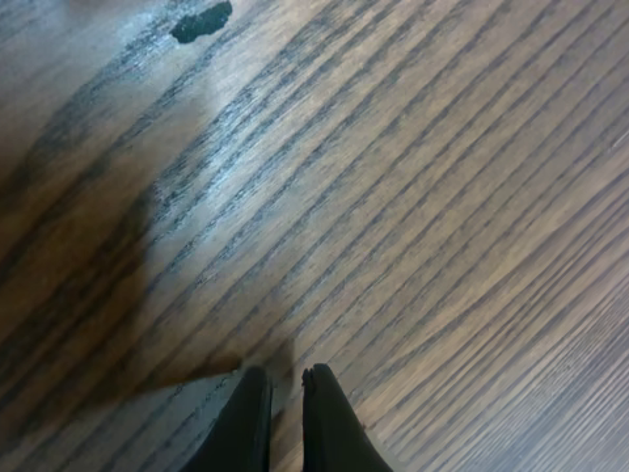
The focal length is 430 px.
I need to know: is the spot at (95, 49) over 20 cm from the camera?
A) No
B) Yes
A) No
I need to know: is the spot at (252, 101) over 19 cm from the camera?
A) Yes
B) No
B) No
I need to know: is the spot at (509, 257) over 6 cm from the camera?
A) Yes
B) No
A) Yes
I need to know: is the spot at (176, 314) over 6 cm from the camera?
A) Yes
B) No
A) Yes
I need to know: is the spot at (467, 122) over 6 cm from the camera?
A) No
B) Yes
B) Yes
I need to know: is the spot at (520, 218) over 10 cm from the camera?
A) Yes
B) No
A) Yes
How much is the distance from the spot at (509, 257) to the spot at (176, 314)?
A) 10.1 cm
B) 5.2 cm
A) 10.1 cm
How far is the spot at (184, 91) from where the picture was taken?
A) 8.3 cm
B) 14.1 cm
A) 8.3 cm
